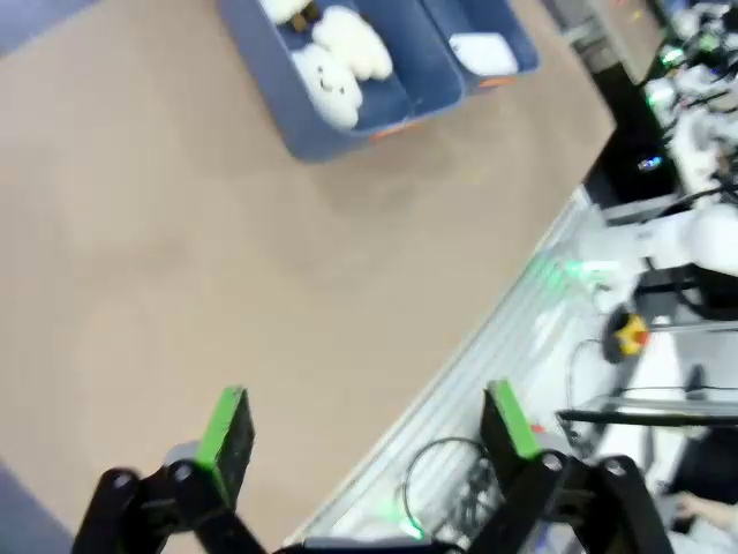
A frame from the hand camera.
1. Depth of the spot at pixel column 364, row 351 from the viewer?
44.5 centimetres
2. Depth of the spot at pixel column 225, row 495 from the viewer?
10.1 centimetres
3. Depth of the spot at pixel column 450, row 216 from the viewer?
52.3 centimetres
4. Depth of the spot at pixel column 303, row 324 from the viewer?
41.3 centimetres
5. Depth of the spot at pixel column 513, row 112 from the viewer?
62.1 centimetres
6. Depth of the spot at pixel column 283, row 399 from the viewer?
39.4 centimetres
